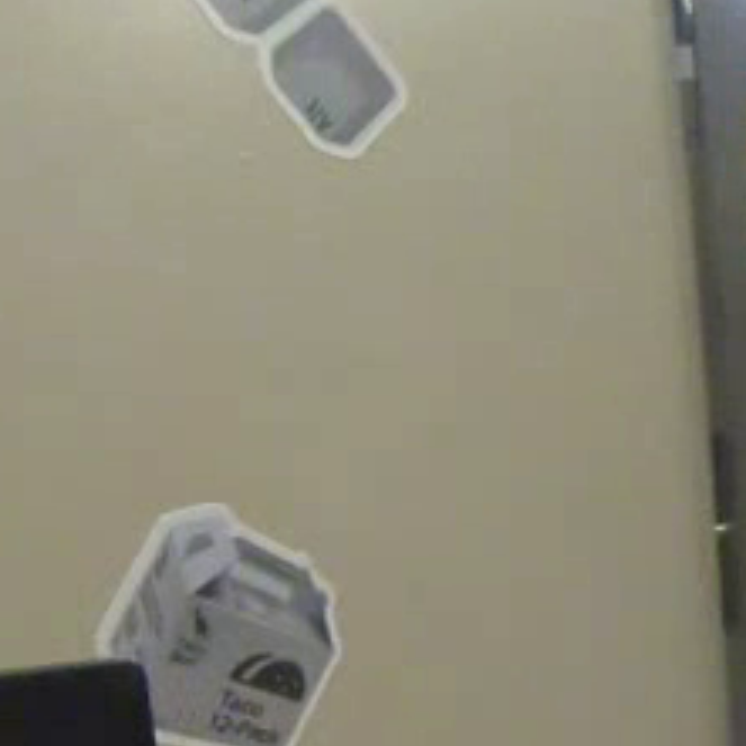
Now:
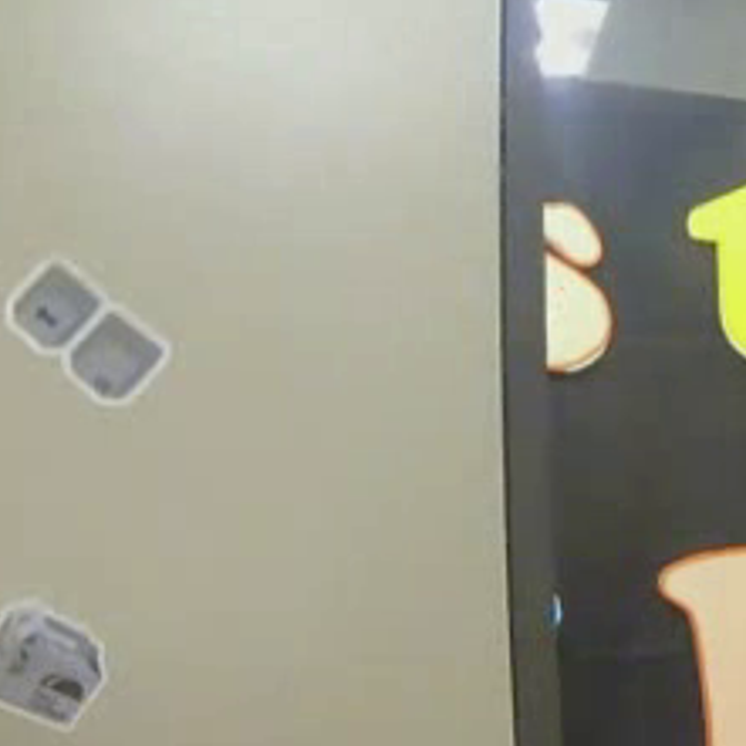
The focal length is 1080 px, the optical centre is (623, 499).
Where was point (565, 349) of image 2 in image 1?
out of view
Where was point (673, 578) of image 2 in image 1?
out of view
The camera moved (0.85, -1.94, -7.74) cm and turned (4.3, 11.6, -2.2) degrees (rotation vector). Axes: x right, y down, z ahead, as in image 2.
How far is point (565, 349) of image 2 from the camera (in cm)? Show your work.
Match in image 1: out of view, so can't triangulate
Depth by eye ~ 115.7 cm
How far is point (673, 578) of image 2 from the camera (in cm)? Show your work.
Match in image 1: out of view, so can't triangulate
Depth by eye ~ 111.9 cm
